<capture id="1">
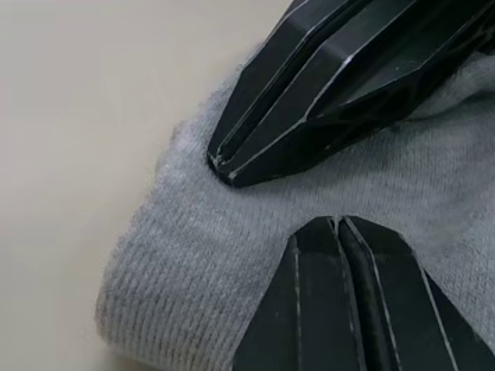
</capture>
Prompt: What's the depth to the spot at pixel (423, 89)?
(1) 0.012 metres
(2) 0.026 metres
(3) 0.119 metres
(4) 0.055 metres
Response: 3

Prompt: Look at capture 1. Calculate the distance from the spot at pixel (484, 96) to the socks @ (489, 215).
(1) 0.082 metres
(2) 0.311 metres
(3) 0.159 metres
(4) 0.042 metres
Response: 4

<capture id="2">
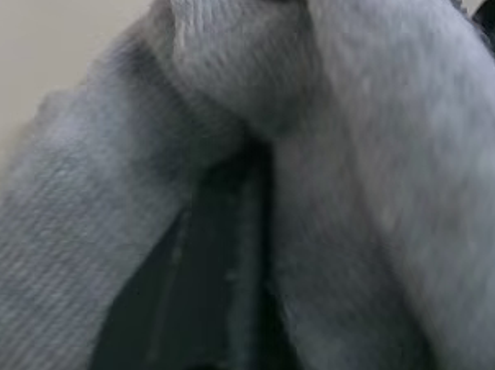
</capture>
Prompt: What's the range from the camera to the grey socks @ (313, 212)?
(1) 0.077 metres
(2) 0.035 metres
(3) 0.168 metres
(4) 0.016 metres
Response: 1

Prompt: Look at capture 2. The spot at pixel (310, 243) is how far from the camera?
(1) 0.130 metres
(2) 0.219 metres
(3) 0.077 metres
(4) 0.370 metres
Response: 3

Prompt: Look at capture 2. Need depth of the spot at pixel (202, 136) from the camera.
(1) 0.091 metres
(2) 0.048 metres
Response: 1

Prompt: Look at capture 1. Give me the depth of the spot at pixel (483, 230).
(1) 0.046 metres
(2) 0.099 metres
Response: 2

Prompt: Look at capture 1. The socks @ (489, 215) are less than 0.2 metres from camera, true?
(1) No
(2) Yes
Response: 2

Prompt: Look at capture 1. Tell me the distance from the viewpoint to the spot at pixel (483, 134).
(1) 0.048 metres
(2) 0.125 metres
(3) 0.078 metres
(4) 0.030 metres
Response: 2

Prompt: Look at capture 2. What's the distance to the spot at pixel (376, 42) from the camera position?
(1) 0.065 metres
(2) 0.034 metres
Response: 1

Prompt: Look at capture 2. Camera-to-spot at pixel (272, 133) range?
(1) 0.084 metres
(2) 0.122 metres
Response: 1

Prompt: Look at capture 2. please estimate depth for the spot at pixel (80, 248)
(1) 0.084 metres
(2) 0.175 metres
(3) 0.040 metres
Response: 1

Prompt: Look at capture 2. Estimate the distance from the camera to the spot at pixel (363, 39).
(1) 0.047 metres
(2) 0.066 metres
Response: 2

